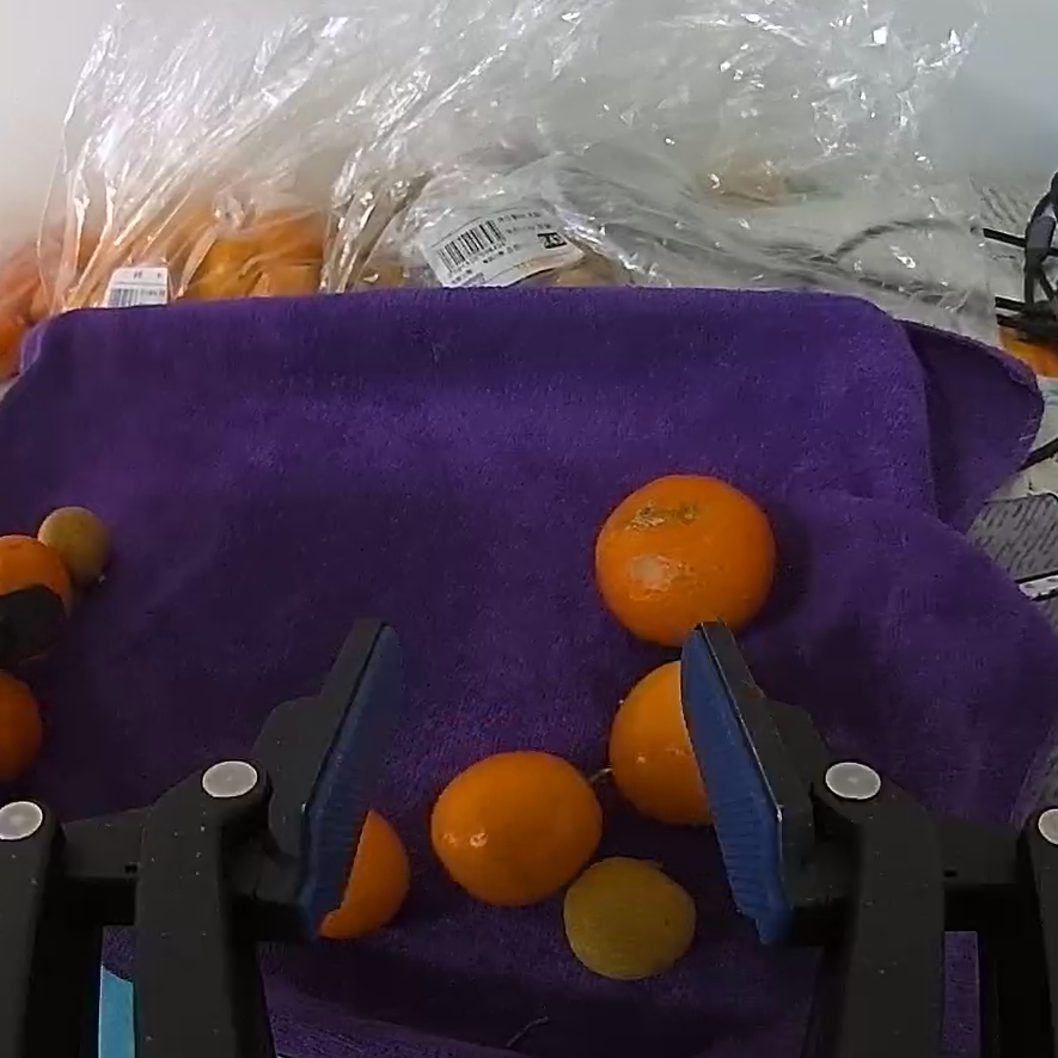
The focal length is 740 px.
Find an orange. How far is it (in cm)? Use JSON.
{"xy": [682, 552], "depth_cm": 15.5}
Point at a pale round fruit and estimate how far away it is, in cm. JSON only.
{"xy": [629, 919], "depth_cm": 11.3}
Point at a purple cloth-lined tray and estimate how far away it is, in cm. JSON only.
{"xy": [289, 471], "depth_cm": 23.5}
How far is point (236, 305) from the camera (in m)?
0.253
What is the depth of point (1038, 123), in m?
0.296
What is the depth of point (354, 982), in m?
0.125
